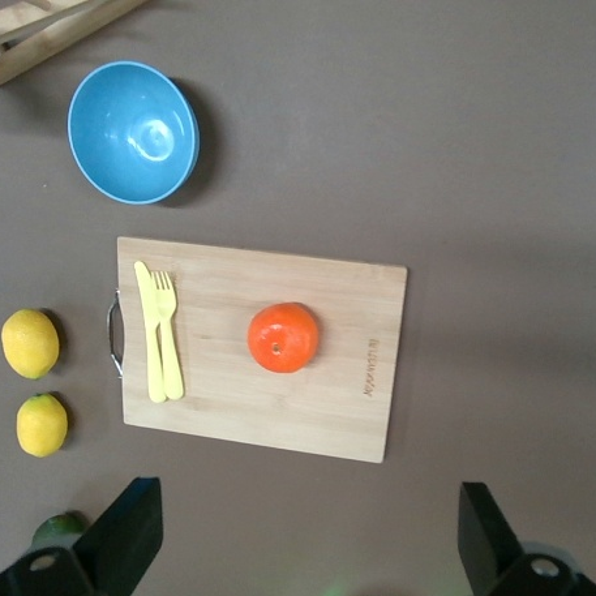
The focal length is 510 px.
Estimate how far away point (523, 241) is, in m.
0.533
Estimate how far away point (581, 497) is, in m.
0.601
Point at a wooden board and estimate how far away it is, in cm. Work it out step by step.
Pixel: (329, 410)
Endpoints: (125, 335), (395, 365)
Apparent size = √((395 − 125)² + (365 − 335)²) = 272 px
Real size ≈ 32.4 cm
Depth = focal length × real size / apparent size = 510 × 32.4 / 272 = 60.8 cm
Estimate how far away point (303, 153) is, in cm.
53.5
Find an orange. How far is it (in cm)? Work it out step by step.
Pixel: (282, 338)
Endpoints: (248, 337), (318, 337)
Apparent size = 318 − 248 = 70 px
Real size ≈ 7.4 cm
Depth = focal length × real size / apparent size = 510 × 7.4 / 70 = 53.9 cm
